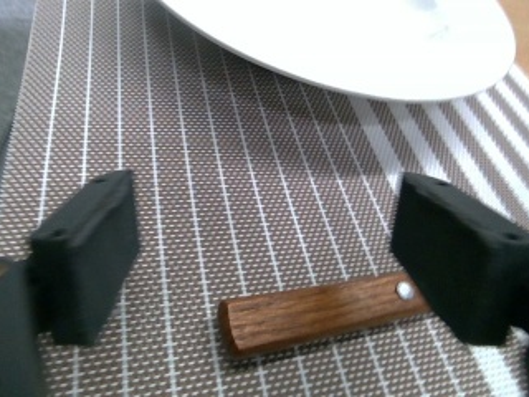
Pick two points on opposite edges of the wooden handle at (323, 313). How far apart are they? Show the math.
True size ≈ 1.4 cm
Edges: (319, 287), (327, 336)
Apparent size = √((327 − 319)² + (336 − 287)²) = 50 px
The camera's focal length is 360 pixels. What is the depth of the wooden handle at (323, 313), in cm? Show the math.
Depth = focal length × true size ÷ apparent size = 360 × 1.4 ÷ 50 = 10.1 cm
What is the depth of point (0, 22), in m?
1.004
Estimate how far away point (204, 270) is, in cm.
12.0
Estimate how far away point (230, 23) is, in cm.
14.8
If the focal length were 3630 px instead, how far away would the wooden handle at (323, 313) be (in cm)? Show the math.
Depth = focal length × true size ÷ apparent size = 3630 × 1.4 ÷ 50 = 101.6 cm
